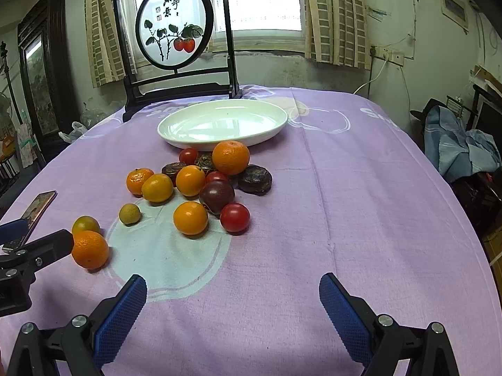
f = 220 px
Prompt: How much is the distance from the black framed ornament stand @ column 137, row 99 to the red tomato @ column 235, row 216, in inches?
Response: 24.8

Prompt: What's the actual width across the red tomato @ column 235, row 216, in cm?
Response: 3.0

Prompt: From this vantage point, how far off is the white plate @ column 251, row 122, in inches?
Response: 16.7

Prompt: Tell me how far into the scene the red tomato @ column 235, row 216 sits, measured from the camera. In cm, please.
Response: 21.1

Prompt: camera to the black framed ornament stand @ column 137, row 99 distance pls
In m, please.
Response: 0.589

